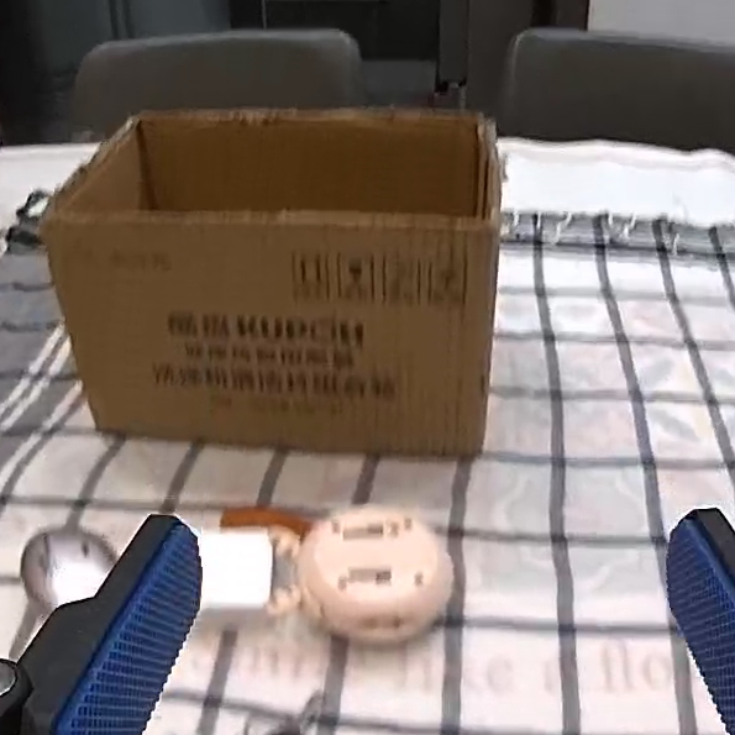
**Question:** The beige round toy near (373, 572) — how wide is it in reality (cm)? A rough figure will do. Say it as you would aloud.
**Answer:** Seven centimetres.

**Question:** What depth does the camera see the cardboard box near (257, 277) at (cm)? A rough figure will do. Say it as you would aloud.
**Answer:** Thirty-five centimetres.

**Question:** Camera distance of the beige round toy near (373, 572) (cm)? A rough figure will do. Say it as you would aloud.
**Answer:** Thirty-two centimetres.

